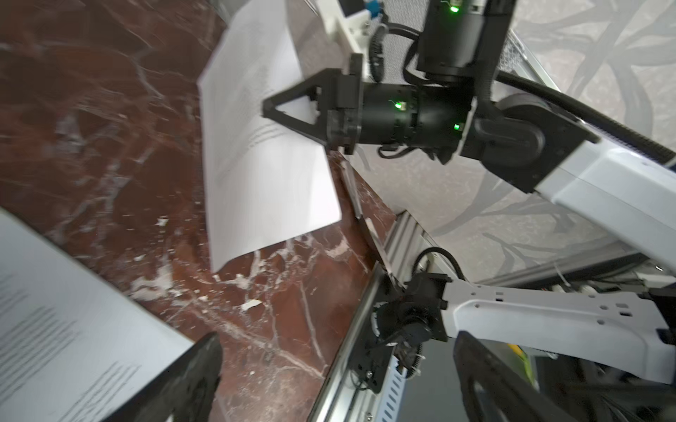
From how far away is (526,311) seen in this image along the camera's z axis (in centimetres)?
27.7

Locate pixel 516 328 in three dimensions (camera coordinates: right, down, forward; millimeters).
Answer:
(216, 133, 284)

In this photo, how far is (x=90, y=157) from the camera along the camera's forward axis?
30.0 cm

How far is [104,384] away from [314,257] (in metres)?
0.284

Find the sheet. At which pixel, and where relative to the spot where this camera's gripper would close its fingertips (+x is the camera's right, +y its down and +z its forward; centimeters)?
[256,164], offset (-8.5, -9.6, 15.9)

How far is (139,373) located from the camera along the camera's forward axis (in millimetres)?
244

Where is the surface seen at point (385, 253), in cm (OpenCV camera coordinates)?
(10.3, 8.7, 50.7)

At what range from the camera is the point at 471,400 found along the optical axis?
82mm

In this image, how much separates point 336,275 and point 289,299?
0.102 meters

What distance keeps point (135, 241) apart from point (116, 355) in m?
0.116

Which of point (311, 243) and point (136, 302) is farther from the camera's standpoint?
point (311, 243)

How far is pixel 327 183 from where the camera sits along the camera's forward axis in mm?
252

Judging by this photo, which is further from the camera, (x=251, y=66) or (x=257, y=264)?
(x=257, y=264)

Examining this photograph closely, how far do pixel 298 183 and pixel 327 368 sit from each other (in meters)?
0.275

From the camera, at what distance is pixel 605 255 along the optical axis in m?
0.494

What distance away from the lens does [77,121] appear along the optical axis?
1.011 ft

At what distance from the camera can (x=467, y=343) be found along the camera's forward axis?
0.085m

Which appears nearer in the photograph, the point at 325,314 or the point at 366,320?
the point at 325,314

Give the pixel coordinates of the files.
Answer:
[55, 310]
